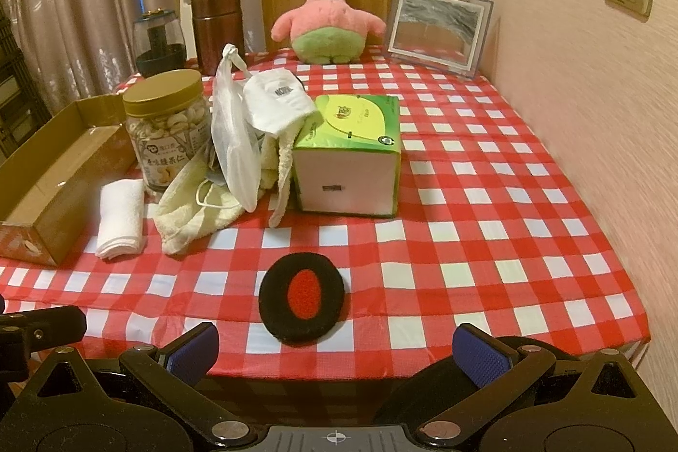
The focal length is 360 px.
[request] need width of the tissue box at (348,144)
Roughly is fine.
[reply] 95 mm
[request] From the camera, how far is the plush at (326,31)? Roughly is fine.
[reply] 640 mm
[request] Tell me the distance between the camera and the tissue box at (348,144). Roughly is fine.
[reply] 309 mm
